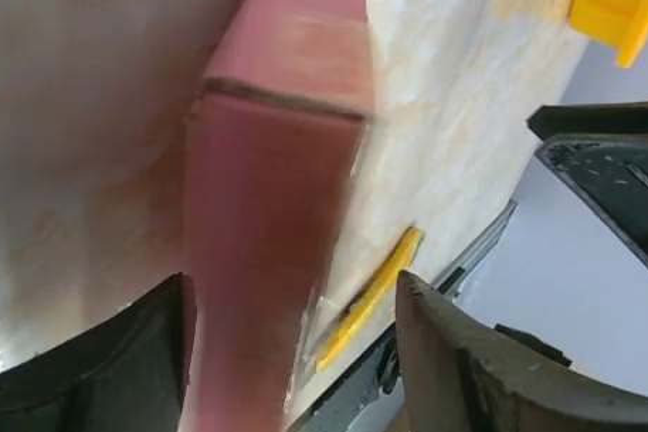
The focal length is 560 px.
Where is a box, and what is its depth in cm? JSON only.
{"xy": [280, 116], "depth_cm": 9.0}
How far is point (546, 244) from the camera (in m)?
0.845
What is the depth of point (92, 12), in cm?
10.9
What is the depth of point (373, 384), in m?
0.573
